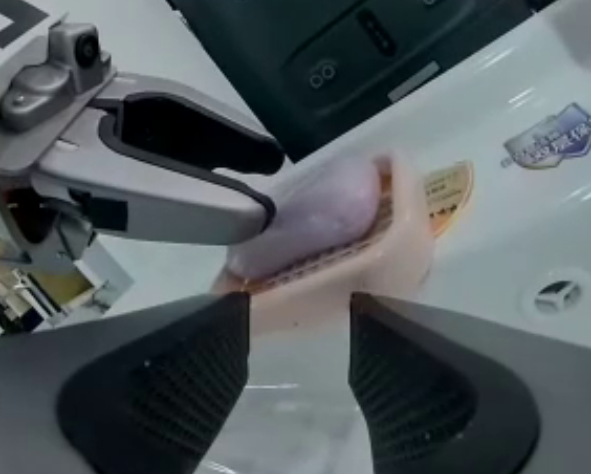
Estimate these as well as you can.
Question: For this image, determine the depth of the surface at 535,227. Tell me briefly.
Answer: Estimated at 9.3 centimeters.

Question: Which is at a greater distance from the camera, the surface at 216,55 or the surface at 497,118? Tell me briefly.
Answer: The surface at 216,55 lies farther out.

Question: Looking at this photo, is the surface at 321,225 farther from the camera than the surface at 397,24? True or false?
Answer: false

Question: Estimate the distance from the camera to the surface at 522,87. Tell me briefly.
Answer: It's about 12.3 centimeters away.

